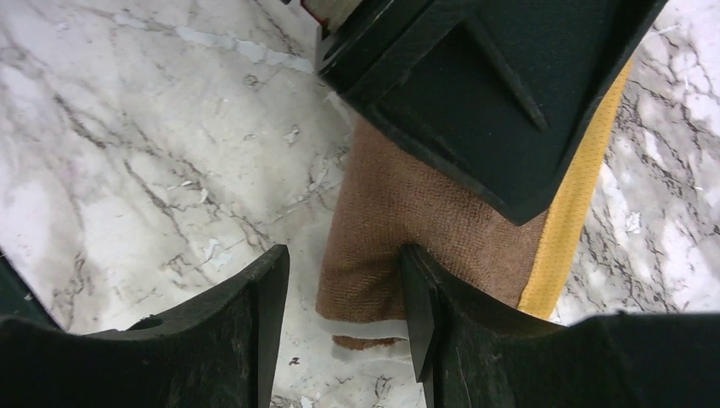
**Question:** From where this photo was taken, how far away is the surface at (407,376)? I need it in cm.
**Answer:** 19.2 centimetres

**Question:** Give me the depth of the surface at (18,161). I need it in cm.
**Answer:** 17.0 centimetres

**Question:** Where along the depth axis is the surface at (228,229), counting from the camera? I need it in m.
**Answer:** 0.178 metres

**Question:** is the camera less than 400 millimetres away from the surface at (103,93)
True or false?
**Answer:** True

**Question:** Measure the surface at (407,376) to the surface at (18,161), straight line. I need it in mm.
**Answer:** 215 millimetres

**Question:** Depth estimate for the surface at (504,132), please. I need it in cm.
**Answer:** 8.7 centimetres

